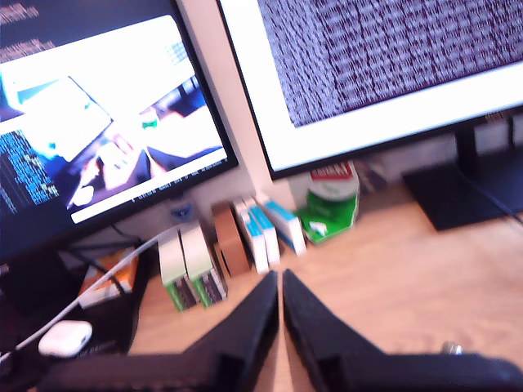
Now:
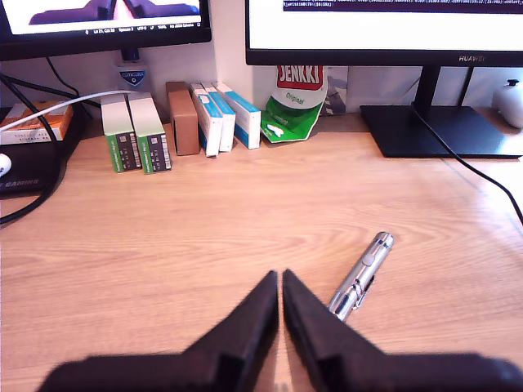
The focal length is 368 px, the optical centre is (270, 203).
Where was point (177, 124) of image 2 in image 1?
[224, 252]
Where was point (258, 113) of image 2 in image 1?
[296, 219]
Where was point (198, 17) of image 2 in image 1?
[223, 151]
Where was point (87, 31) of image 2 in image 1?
[133, 200]
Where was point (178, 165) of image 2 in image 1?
[233, 289]
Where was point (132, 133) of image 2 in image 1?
[186, 274]
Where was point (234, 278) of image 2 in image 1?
out of view
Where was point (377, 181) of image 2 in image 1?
[435, 266]
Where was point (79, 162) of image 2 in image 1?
[149, 307]
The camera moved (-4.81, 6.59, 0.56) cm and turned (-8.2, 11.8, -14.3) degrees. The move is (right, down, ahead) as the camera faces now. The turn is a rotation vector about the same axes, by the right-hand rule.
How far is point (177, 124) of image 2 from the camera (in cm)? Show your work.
In image 1: (224, 252)
Lens distortion: small
With the camera's turn undone = (224, 252) rotated by (8.2, -11.8, 14.3) degrees = (140, 177)
Parallax in y = 177 - 124 = 53 px
Pixels from centre = 177 - 203 = -26 px
Depth = (focal length * move down - pixels from centre * move ahead) / parallax = (368 * 6.59 - (-26) * 0.56) / 53 = (2425.12 - (-14.56)) / 53 = 2439.68 / 53 = 46.0 cm
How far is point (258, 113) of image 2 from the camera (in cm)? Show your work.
In image 1: (296, 219)
Lens distortion: small
With the camera's turn undone = (296, 219) rotated by (8.2, -11.8, 14.3) degrees = (222, 163)
Parallax in y = 163 - 113 = 50 px
Pixels from centre = 163 - 203 = -40 px
Depth = (focal length * move down - pixels from centre * move ahead) / parallax = (368 * 6.59 - (-40) * 0.56) / 50 = (2425.12 - (-22.4)) / 50 = 2447.52 / 50 = 49.0 cm
